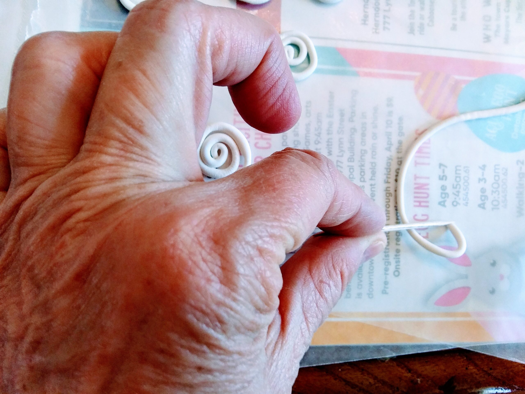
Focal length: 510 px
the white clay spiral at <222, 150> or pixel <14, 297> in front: pixel <14, 297>
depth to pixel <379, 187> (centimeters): 18
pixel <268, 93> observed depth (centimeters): 13
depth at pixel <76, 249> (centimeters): 10
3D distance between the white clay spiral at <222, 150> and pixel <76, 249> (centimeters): 8
